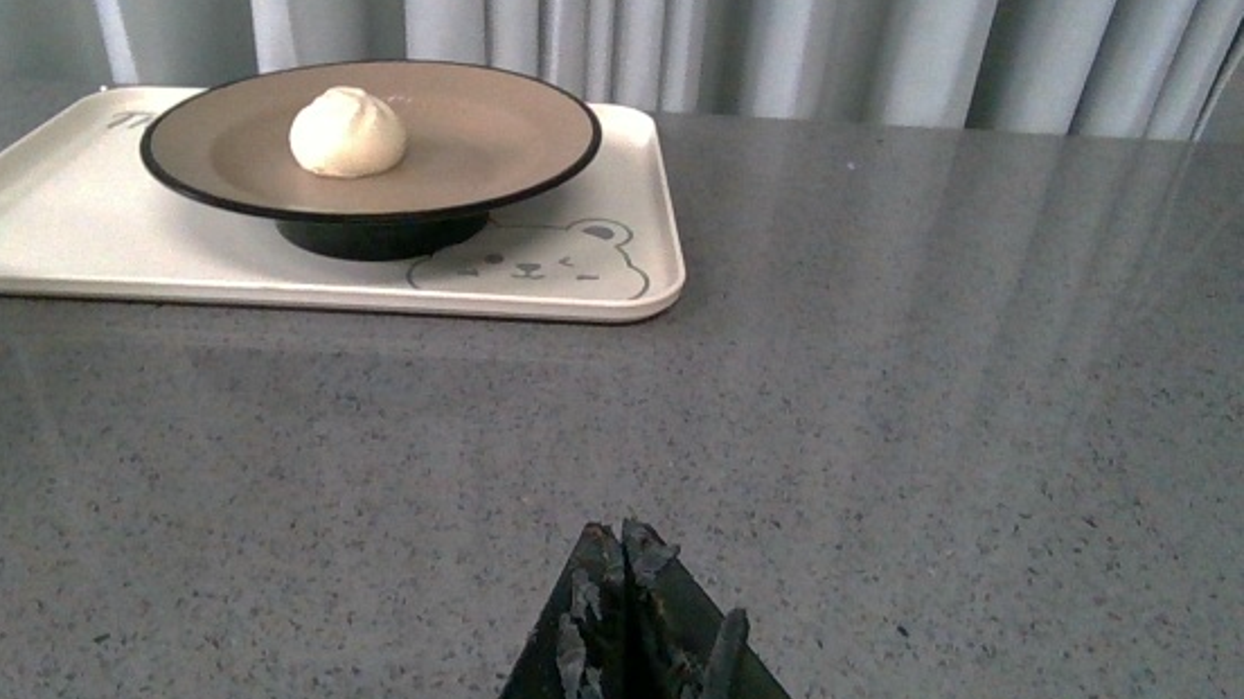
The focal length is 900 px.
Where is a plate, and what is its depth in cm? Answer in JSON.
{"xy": [494, 136], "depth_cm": 50.7}
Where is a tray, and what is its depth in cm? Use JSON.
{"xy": [64, 215], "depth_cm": 48.4}
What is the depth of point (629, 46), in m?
0.63
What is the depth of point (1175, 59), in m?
0.60
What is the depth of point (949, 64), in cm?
62.0
